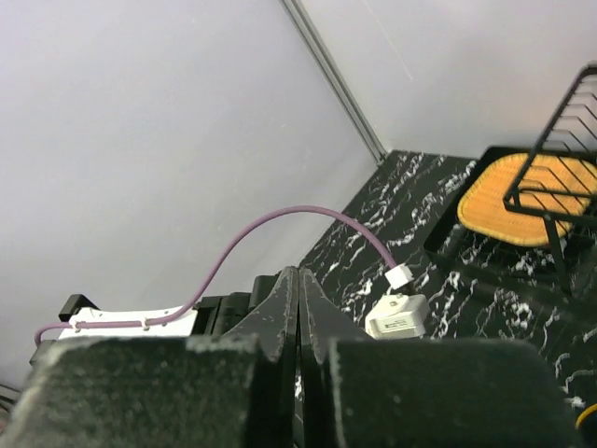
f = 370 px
<question>camera to the surface at 206,268 distance pls
1) 92 cm
2) 178 cm
3) 345 cm
4) 669 cm</question>
<answer>1</answer>
<question>Can you estimate how far the surface at 47,311 is from the surface at 262,51?
1) 34 cm
2) 73 cm
3) 109 cm
4) 50 cm</question>
<answer>2</answer>
<question>What's the distance to the surface at 265,27 from the camera position?
1) 84 cm
2) 49 cm</question>
<answer>1</answer>
